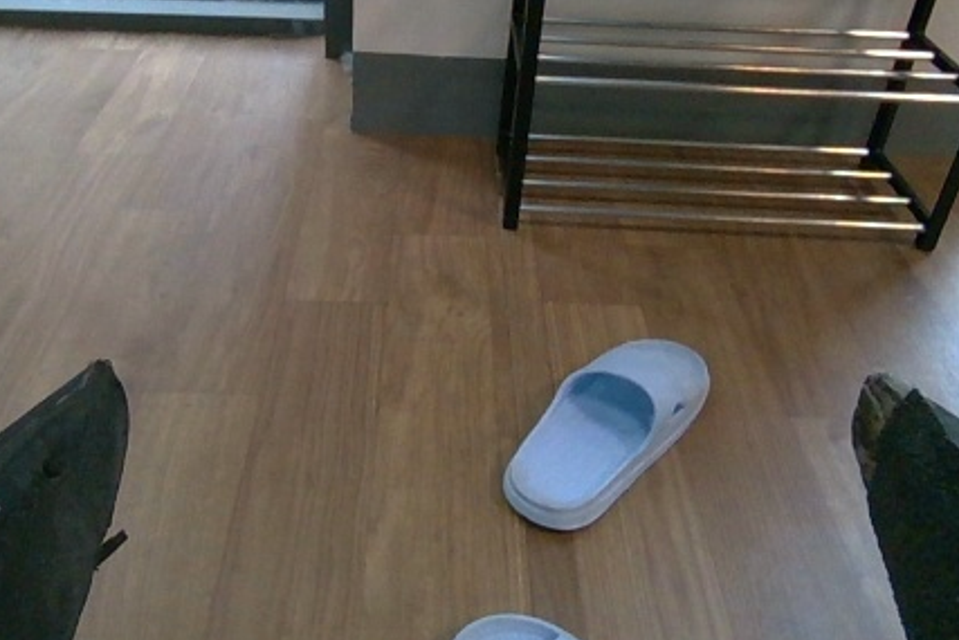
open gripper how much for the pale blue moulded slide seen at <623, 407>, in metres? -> 0.094m
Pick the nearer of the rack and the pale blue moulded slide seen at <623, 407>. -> the pale blue moulded slide
